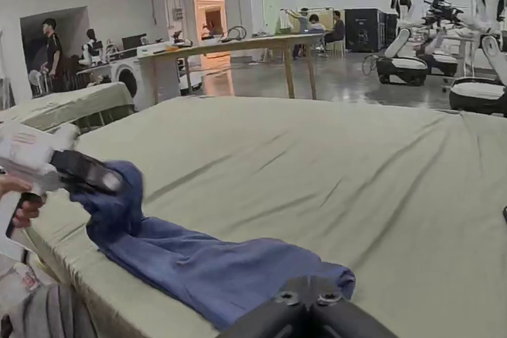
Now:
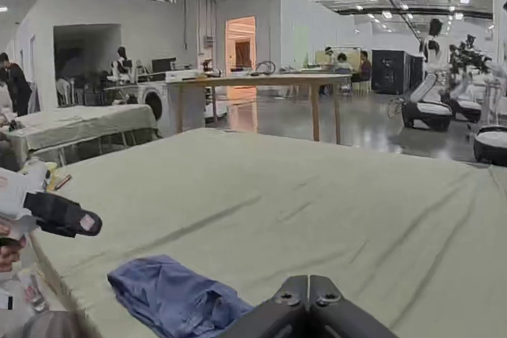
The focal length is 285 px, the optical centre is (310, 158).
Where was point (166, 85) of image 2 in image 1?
[139, 61]
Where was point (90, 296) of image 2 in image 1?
[82, 260]
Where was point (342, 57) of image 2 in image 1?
[314, 18]
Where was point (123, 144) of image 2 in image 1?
[101, 124]
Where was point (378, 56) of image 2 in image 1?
[351, 15]
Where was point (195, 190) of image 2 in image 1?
[174, 153]
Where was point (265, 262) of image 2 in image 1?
[243, 208]
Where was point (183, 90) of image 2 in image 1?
[156, 64]
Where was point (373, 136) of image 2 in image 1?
[351, 93]
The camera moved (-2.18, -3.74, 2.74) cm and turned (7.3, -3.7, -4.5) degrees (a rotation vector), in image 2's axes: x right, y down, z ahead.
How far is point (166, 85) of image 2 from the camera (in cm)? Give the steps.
Same point in image 1: (139, 61)
Lens distortion: too large to triangulate
Estimated depth ~ 272.9 cm
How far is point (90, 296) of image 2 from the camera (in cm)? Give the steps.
Same point in image 1: (82, 260)
Lens distortion: too large to triangulate
Estimated depth ~ 35.4 cm
